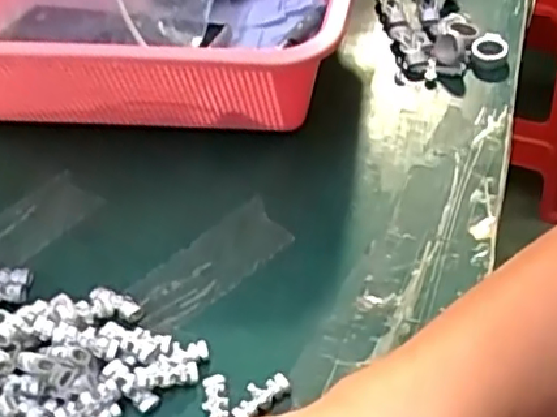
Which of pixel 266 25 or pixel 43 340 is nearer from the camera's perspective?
pixel 43 340

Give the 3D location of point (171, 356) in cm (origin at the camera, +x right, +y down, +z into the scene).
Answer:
(-5.3, 7.4, 38.3)

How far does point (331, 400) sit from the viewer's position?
0.956 feet

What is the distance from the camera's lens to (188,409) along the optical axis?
1.206 feet

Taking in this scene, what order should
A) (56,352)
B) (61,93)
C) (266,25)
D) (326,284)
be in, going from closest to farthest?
(56,352), (326,284), (61,93), (266,25)

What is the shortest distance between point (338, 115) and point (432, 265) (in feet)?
0.447

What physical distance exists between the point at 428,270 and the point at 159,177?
179 mm

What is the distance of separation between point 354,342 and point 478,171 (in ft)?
0.470

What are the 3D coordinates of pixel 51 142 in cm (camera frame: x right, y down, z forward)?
(-14.6, -4.2, 51.8)

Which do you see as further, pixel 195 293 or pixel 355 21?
pixel 355 21

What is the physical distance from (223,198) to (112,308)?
0.322ft

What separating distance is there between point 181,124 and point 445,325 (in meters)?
0.250

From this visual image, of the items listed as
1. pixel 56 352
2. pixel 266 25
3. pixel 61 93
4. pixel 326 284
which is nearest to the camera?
pixel 56 352

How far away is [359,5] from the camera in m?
0.584

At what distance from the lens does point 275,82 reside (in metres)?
0.444

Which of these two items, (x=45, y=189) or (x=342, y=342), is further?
(x=45, y=189)

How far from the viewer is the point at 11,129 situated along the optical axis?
52.8 cm

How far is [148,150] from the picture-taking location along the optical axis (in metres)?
0.502

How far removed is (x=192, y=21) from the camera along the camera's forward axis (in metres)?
0.536

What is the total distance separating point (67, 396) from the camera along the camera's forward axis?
36.8 centimetres

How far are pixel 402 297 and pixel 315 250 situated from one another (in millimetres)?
61

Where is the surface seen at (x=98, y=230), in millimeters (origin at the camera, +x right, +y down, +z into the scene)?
(-105, 14, 462)

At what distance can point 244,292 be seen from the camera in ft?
1.360
